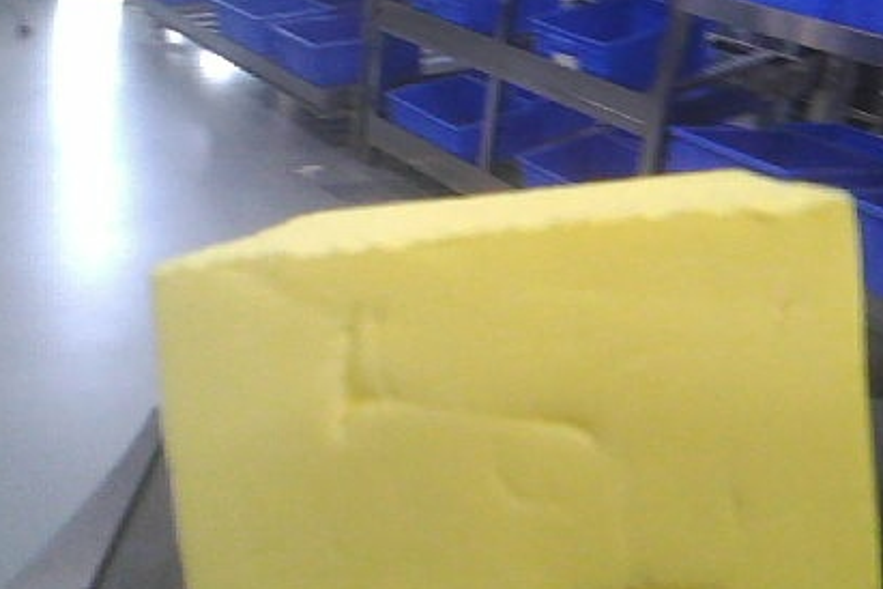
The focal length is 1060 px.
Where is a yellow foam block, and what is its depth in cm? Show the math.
Position in the image: (523, 437)
Endpoints: (173, 496), (870, 448)
Size in the image = √((870 − 173)² + (496 − 448)²) = 699 px
Physical size ≈ 5.3 cm
Distance = focal length × physical size / size in the image = 1060 × 5.3 / 699 = 8.0 cm
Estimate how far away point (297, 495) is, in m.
0.076
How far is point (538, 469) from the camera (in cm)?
7.8
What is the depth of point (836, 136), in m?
2.840
